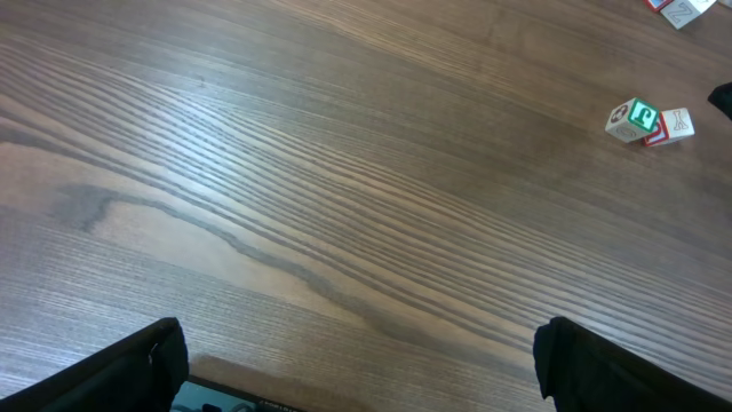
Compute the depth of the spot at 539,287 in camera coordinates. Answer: Approximately 364mm
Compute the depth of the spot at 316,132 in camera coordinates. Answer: Approximately 365mm
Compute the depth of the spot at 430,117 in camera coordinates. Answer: Approximately 381mm
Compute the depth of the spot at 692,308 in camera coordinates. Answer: Approximately 378mm
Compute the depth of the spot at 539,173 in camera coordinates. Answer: Approximately 384mm
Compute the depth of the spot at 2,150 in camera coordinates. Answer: Approximately 331mm
